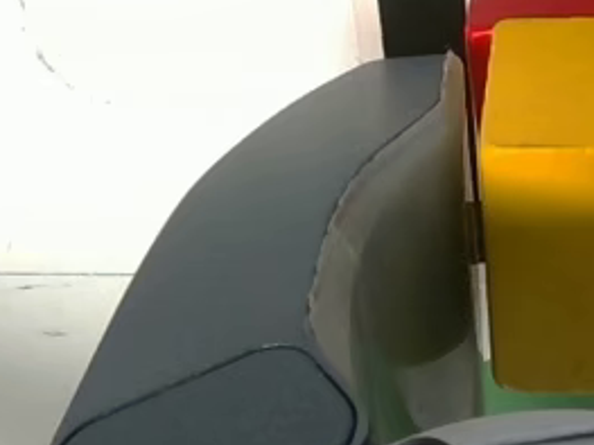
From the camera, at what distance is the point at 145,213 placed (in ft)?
0.743

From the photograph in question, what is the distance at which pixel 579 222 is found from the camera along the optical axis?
10.1 centimetres

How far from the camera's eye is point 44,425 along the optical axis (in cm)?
28.5

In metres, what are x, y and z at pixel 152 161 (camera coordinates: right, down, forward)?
(-0.033, -0.015, 0.216)

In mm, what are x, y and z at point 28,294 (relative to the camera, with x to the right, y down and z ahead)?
(-70, 19, 253)

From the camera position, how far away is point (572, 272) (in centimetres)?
10.5

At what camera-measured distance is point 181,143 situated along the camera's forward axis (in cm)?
21.2

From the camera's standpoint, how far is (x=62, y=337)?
0.853ft

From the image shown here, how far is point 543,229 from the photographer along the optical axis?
10.3 centimetres

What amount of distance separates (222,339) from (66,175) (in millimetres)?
154

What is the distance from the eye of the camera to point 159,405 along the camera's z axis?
76 mm

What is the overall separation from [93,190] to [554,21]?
0.135 metres

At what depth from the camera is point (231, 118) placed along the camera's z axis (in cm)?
20.4

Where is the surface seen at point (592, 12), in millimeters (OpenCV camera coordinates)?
(46, -33, 130)

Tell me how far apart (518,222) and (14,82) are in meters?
0.145
